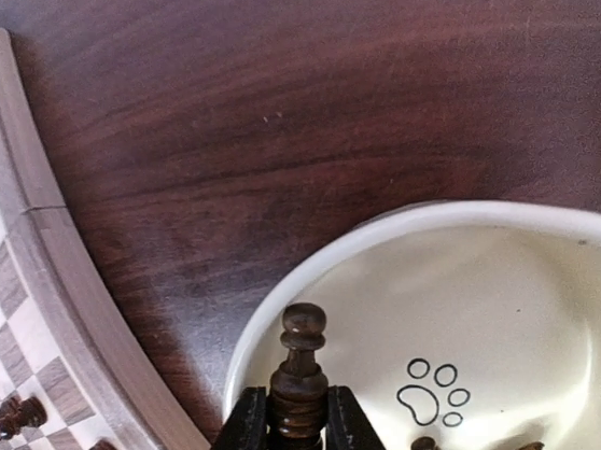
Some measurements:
Looking at this photo, is the surface at column 401, row 359 or the surface at column 60, row 56 farther from where the picture was taken? the surface at column 60, row 56
Looking at this photo, is the surface at column 377, row 66 or the surface at column 44, row 31 farther from where the picture was taken? the surface at column 44, row 31
Looking at this photo, is the surface at column 30, row 219 or the surface at column 542, row 226 farther from where the picture was taken? the surface at column 30, row 219
The surface at column 60, row 56 to the surface at column 377, row 66, how far? 15.5 cm
Checking: how far is the surface at column 401, row 359 from the surface at column 44, row 31? 23.1 cm
Does the gap between the lens and the surface at column 208, row 240 exceed 20 cm? no
Estimate how far the surface at column 542, row 226 lies from the surface at column 30, row 219 in the physical scene. 19.1 cm
